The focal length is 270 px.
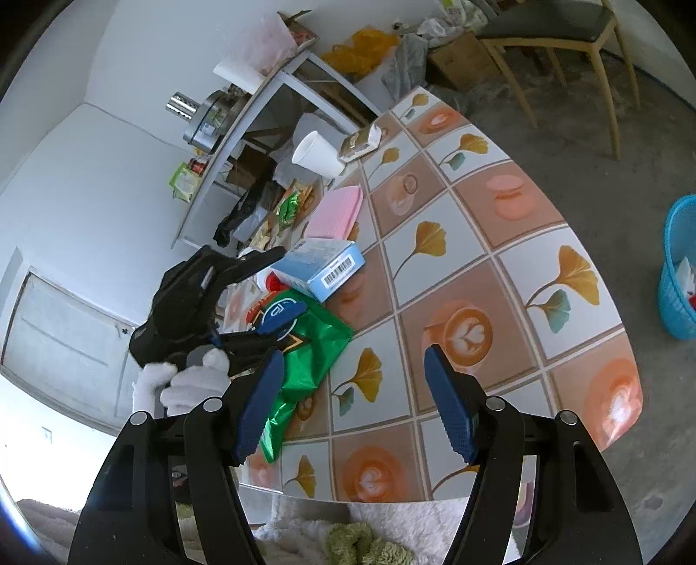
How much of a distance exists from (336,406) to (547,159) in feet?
2.932

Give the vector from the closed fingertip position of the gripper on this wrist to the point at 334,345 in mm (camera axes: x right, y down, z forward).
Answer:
(-23, 28, 147)

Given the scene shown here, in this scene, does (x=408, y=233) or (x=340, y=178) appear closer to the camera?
(x=408, y=233)

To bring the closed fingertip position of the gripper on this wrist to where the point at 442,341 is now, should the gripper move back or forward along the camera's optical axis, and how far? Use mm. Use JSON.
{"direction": "forward", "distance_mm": 76}

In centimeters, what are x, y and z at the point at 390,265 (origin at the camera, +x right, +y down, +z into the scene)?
(3.9, -2.1, 28.7)

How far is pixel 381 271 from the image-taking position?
294 mm

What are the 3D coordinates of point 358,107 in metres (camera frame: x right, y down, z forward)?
(0.023, -1.046, 1.321)

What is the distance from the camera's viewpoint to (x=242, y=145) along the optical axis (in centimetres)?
176.9

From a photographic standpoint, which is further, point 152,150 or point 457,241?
point 152,150

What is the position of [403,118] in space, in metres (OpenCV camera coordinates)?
(0.084, -0.289, 0.394)

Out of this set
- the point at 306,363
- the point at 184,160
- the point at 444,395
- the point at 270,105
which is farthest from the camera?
the point at 184,160

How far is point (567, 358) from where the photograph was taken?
0.128m

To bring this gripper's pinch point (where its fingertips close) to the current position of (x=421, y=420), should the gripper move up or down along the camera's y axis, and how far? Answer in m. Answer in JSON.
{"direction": "down", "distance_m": 0.071}

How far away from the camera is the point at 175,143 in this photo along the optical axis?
1905 mm

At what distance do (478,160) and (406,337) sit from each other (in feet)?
0.673

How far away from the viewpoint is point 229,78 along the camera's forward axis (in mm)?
570

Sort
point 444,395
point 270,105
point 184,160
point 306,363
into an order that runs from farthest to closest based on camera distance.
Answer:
point 184,160, point 270,105, point 306,363, point 444,395

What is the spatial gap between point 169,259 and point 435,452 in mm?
2156

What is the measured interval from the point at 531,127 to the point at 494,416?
3.453 feet

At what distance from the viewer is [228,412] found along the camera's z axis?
0.226ft

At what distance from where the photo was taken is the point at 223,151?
0.845 m

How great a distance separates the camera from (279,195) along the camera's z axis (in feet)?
4.581

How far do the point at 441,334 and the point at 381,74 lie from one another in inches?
61.47

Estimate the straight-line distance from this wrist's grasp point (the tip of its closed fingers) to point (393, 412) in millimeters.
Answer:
113

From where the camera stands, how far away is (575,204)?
51.8 cm

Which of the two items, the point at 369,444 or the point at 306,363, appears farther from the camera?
the point at 306,363

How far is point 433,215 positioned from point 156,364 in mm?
302
